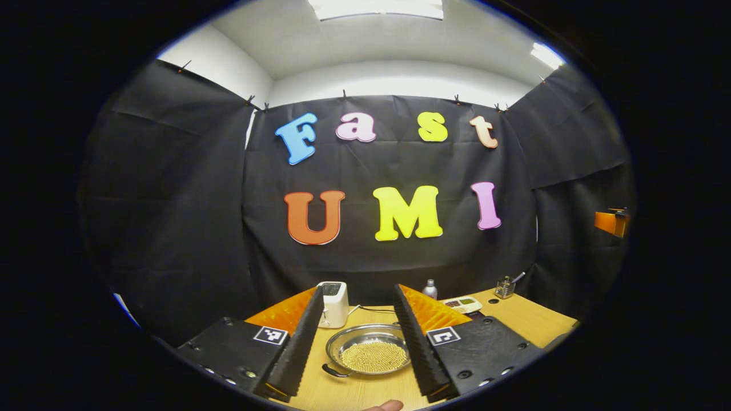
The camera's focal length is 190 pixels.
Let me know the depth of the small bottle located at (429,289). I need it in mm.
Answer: 566 mm
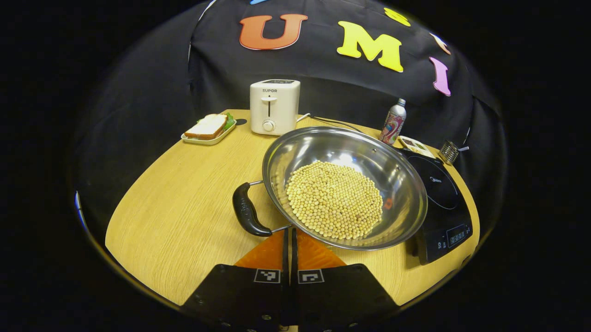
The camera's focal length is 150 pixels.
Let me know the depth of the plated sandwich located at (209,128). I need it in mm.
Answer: 321 mm
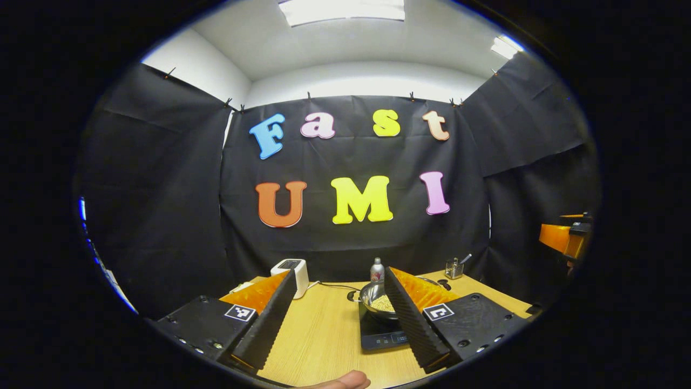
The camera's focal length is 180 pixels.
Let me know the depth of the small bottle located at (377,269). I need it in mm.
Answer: 628 mm
